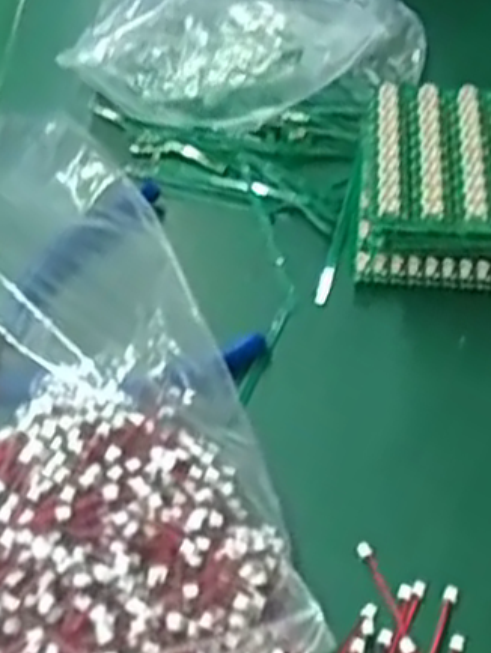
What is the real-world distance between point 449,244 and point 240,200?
10.9 cm

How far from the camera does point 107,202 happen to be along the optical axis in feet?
1.474

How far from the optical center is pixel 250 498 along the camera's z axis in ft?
1.307

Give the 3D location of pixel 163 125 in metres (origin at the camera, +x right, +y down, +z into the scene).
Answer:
(-0.041, -0.099, 0.519)

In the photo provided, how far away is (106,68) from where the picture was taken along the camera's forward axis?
51.2 cm

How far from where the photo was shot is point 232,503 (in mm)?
399

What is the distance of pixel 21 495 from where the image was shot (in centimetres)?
36.6

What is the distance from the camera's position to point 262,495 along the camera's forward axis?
1.319 feet

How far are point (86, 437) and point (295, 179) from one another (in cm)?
17.8

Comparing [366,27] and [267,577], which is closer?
[267,577]

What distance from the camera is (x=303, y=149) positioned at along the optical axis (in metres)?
0.514

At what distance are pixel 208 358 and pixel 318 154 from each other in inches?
5.53

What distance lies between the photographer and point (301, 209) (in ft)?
1.620

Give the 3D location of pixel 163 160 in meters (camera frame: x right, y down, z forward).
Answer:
(-0.040, -0.081, 0.516)

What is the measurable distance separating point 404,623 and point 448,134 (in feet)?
0.674

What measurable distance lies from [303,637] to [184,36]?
30.6 cm

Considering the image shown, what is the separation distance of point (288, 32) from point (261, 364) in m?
0.180

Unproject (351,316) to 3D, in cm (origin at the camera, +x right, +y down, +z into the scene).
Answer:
(4.6, -0.5, 46.3)

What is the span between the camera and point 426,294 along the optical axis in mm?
461
